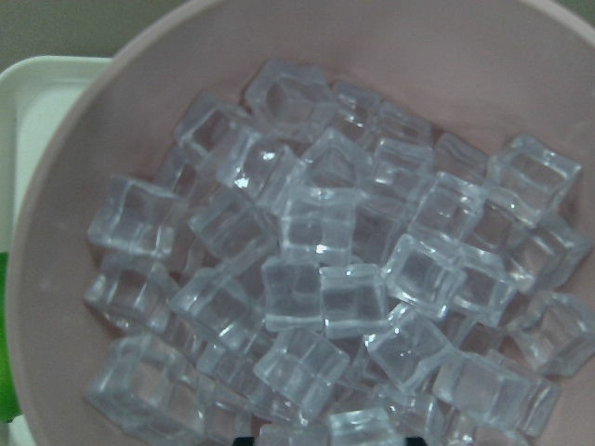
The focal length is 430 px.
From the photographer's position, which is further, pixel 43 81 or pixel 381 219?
pixel 43 81

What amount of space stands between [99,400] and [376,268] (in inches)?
4.43

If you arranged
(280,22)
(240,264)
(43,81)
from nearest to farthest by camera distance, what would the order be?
(280,22) → (240,264) → (43,81)

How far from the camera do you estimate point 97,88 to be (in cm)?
14.7

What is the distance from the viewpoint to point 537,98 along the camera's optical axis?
0.515 feet

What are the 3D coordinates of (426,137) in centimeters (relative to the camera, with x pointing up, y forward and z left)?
(3.5, 17.5, -5.2)

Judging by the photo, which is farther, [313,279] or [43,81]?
[43,81]

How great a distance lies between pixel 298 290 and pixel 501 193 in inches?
3.47

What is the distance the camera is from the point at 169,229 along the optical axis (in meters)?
0.168

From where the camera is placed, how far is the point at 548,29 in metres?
0.144

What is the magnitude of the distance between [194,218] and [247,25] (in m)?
0.072

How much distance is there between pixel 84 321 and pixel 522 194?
0.174 m

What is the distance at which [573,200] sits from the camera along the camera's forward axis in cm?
16.4

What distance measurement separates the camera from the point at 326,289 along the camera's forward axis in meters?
0.163

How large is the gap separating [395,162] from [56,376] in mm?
149

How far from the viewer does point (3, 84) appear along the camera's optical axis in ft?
0.687

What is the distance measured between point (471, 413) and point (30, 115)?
0.801 feet

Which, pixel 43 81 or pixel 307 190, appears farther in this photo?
pixel 43 81

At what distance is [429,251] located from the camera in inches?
6.60

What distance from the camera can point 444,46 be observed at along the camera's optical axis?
0.155 metres

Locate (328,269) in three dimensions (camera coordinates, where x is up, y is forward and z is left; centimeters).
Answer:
(-1.7, 16.4, -1.2)

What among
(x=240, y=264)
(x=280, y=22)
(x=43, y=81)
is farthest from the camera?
(x=43, y=81)

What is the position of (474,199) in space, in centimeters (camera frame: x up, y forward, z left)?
(1.0, 17.1, -7.0)
